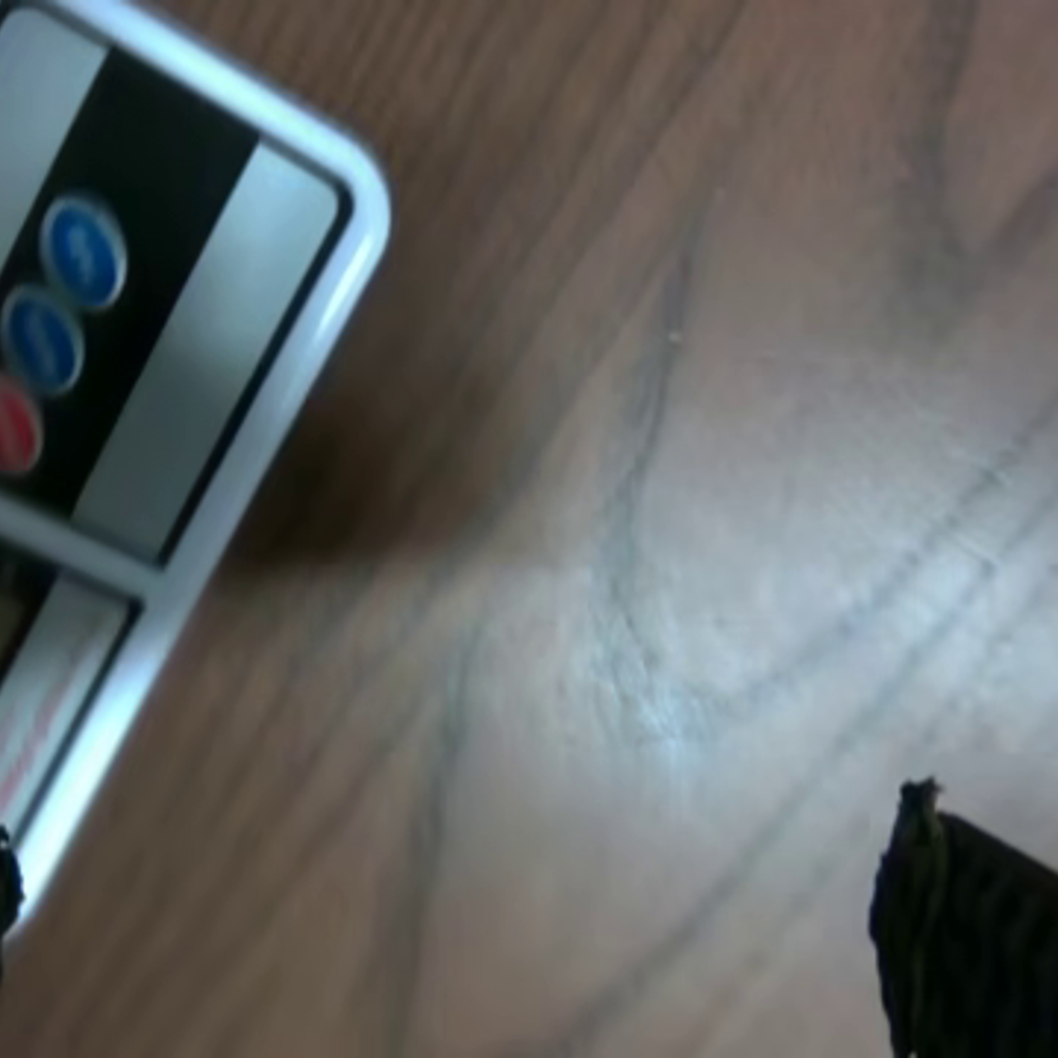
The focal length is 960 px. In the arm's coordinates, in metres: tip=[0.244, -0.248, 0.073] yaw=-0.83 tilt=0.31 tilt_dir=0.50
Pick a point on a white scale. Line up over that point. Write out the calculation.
White scale: at (30, 260)
Going straight down, the gripper lands at: (416, 645)
Offset right in the picture ≈ -0.057 m
Offset up in the picture ≈ 0.065 m
Picture right, in the arm's axes = (cos(yaw), sin(yaw)) = (cos(-0.83), sin(-0.83)) = (0.675, -0.738)
Picture up, in the arm's axes = (-sin(yaw), cos(yaw)) = (0.738, 0.675)
Move = offset right · picture right + offset up · picture up = -0.057 · (0.675, -0.738) + 0.065 · (0.738, 0.675) = (0.009, 0.086) m
New position = tip + move = (0.244, -0.248) + (0.009, 0.086) = (0.253, -0.162) m
Length of the move = √(0.009² + 0.086²) = 0.086 m
Already lined up (within 0.02 m)? 0.086 ≥ 0.02, so no
